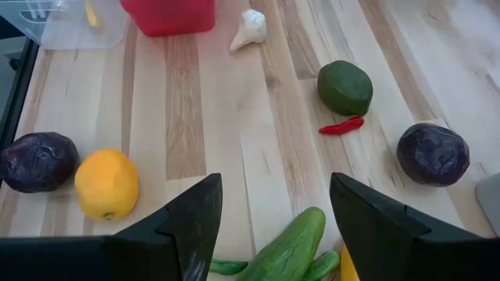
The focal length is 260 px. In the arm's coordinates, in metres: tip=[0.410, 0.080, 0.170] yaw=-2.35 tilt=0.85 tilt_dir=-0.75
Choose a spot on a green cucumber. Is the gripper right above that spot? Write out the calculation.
Green cucumber: at (288, 246)
Where the gripper would land: (271, 238)
Error right in the picture ≈ 0.015 m
Error up in the picture ≈ -0.011 m
Picture right, in the arm's axes = (cos(yaw), sin(yaw)) = (cos(-2.35), sin(-2.35)) = (-0.703, -0.711)
Picture up, in the arm's axes = (-sin(yaw), cos(yaw)) = (0.711, -0.703)
Move = error right × picture right + error up × picture up = 0.015 × (-0.703, -0.711) + (-0.011) × (0.711, -0.703) = (-0.018, -0.003) m
Target = tip + move = (0.410, 0.080) + (-0.018, -0.003) = (0.392, 0.077) m
Distance to move = √((-0.018)² + (-0.003)²) = 0.018 m
Lined up (within 0.02 m)? 0.018 < 0.02, so yes
